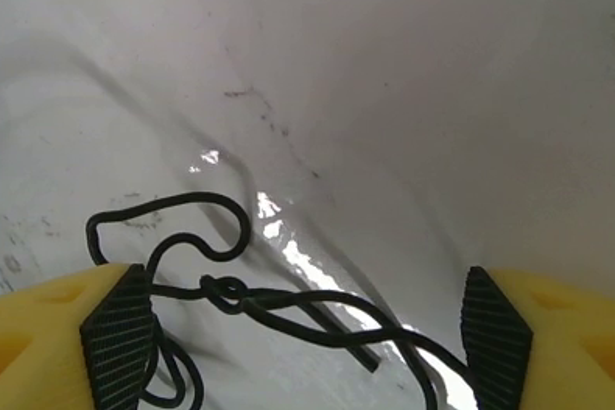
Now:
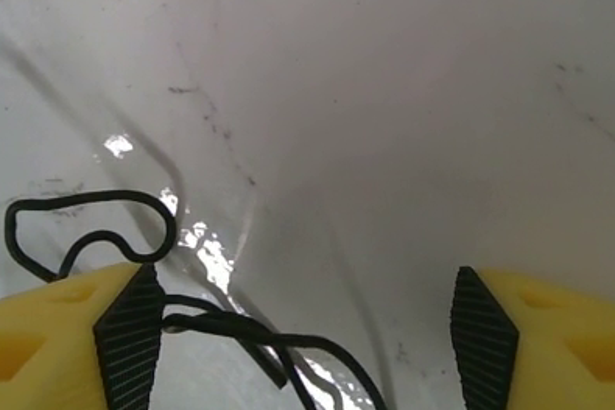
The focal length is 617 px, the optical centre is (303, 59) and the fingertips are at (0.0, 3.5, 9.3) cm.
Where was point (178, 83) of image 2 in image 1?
[232, 87]
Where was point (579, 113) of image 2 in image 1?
out of view
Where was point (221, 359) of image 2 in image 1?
[309, 353]
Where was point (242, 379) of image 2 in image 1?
[332, 371]
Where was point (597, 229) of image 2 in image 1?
out of view
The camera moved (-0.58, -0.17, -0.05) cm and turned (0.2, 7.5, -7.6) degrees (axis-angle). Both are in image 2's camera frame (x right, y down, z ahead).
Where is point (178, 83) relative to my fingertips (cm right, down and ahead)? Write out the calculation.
In image 1: (232, 87)
Lens distortion: small
With the camera's turn undone = (232, 87) rotated by (-0.2, -7.5, 7.6) degrees = (145, 75)
Shift in x = 145 - 178 = -33 px
Pixels from centre = 145 - 303 = -158 px
Depth = (focal length * move right - pixels from centre * move ahead) / shift = (617 * (-0.58) - (-158) * (-0.05)) / (-33) = (-357.86 - 7.9) / (-33) = -365.76 / (-33) = 11.1 cm
Right of the camera = (x - centre x) * depth / focal length = (178 - 303) * 11.1 / 617 = -2.2 cm
Down from the camera = (y - centre y) * depth / focal length = (83 - 59) * 11.1 / 617 = 0.4 cm
From the fingertips = (right, down, depth) - fingertips = (-2.2, 0.4, 11.1) - (0.0, 3.5, 9.3) = (-2.2, -3.1, 1.8) cm
If I closed now, would that point be between the fingertips? no
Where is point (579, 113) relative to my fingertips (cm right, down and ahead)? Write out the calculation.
In image 1: out of view, so can't triangulate
Depth by eye: about 9.0 cm
Right of the camera = (x - centre x) * depth / focal length = (579 - 303) * 9.0 / 617 = 4.0 cm
Down from the camera = (y - centre y) * depth / focal length = (113 - 59) * 9.0 / 617 = 0.8 cm
From the fingertips = (right, down, depth) - fingertips = (4.0, 0.8, 9.0) - (0.0, 3.5, 9.3) = (4.0, -2.7, -0.3) cm
If I closed now, would that point be between the fingertips? no
